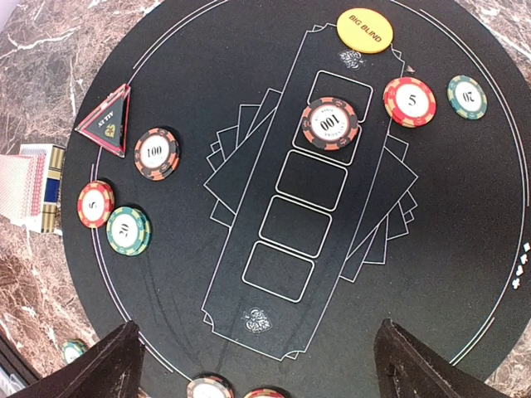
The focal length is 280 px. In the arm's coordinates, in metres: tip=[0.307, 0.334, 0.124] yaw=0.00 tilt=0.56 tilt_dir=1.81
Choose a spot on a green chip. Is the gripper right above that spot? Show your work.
Green chip: pixel (467, 97)
Where the gripper would land: (281, 285)
Offset right in the image ~ 0.160 m
Offset up in the image ~ 0.144 m
Image right, in the arm's axes = (cos(yaw), sin(yaw)) = (cos(0.00), sin(0.00)) = (1.000, 0.000)
Image up, in the arm's axes = (-sin(yaw), cos(yaw)) = (0.000, 1.000)
Move = offset right * image right + offset up * image up = 0.160 * (1.000, 0.000) + 0.144 * (0.000, 1.000) = (0.160, 0.144) m
New position = tip + move = (0.307, 0.334) + (0.160, 0.144) = (0.467, 0.478) m
Distance to move = sqrt(0.160**2 + 0.144**2) = 0.215 m
Lined up (within 0.02 m)? 0.215 >= 0.02, so no
